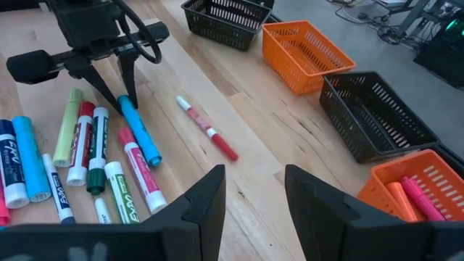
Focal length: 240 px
Query: How much further along its pointing direction must the tool tip go to reach the level of the blue marker located at (150, 151)? I need it in m.
Result: 0.162 m.
Query: For a student exercise: find the displacement, in the gripper frame, from the fingertips to the small orange bin located at (301, 54). I need it in m.
Result: Right by 0.133 m; up by 0.033 m; forward by 0.422 m.
Query: Check the distance from my fingertips to the pink marker located at (155, 200). I need it in m.
Result: 0.177 m.
Query: How far is the blue marker located at (150, 151) laterally from where the fingertips are? I need it in m.
Result: Left by 0.111 m.
